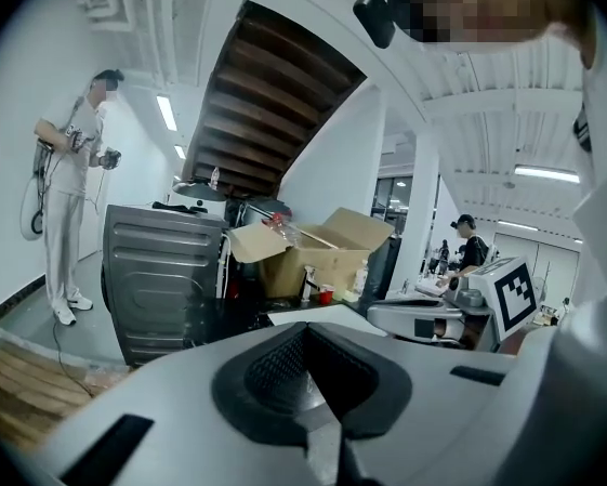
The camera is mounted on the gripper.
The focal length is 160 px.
In terms of distance to the camera, which is greater: point x=224, y=143 or point x=173, y=273? Format: JSON
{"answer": "point x=224, y=143"}
Along the viewing direction, how far away is point x=239, y=272, in cm? Format: JSON
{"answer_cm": 163.0}
whats closer to the camera point x=409, y=332 or point x=238, y=257
Format: JSON
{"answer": "point x=409, y=332"}
Measure point x=239, y=272 to point x=264, y=209, straight line. In cm, please. Format: JSON
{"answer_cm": 70.4}
Kindly provide the distance between point x=383, y=99 and point x=173, y=273. In cm, please. Format: JSON
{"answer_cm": 211.1}
Report the point-to-point distance between point x=224, y=143 and point x=409, y=332. In cm, please. Format: JSON
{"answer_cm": 240.3}
Can you tell how far point x=383, y=99 is from the camera, in cm? Format: JSON
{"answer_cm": 117.1}
Is point x=264, y=209 out past 80 cm from the camera? Format: JSON
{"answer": true}
